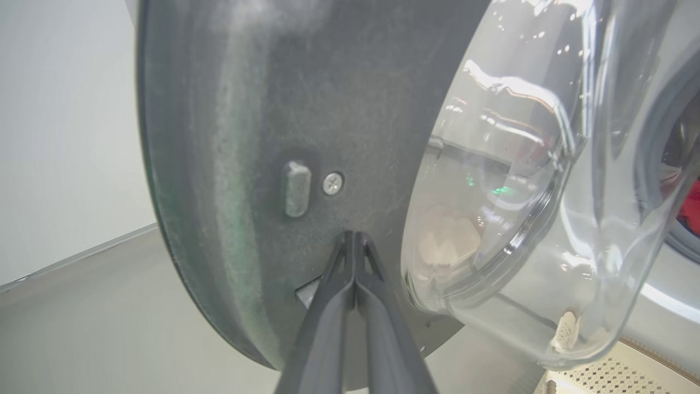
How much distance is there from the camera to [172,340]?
0.52 metres

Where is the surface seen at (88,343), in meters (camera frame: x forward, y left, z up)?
(0.514, 0.538, -0.273)

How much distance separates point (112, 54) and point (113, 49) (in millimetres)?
13

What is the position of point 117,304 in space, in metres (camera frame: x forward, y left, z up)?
(0.588, 0.535, -0.216)

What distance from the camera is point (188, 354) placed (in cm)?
50.0

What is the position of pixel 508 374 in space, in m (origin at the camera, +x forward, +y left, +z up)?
(0.479, -0.286, -0.300)

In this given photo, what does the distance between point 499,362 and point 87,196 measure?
3.426 ft

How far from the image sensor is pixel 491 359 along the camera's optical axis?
500 mm

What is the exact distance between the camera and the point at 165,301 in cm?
60.1

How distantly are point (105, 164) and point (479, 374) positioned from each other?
39.19 inches

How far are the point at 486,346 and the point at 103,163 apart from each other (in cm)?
101.0

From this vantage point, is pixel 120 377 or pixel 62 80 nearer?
pixel 120 377

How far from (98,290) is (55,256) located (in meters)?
0.19

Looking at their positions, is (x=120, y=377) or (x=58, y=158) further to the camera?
(x=58, y=158)

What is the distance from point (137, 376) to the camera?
0.47m

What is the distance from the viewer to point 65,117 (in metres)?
0.58

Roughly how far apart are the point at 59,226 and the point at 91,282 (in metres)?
0.17

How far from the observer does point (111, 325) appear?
547mm

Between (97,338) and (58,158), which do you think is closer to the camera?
(97,338)

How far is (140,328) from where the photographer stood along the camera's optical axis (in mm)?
546

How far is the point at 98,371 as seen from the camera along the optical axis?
0.47 m
